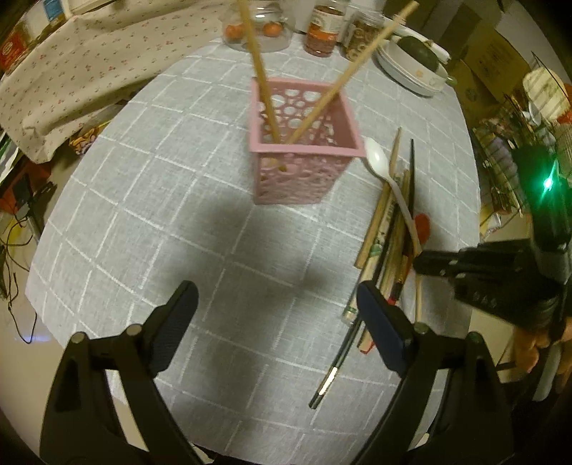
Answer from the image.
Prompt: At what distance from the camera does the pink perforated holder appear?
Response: 12.8 cm.

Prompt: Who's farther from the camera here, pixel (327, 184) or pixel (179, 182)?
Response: Pixel (179, 182).

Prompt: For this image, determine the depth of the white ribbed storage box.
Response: White ribbed storage box not found.

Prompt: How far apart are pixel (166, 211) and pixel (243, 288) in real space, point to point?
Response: 11.0 cm.

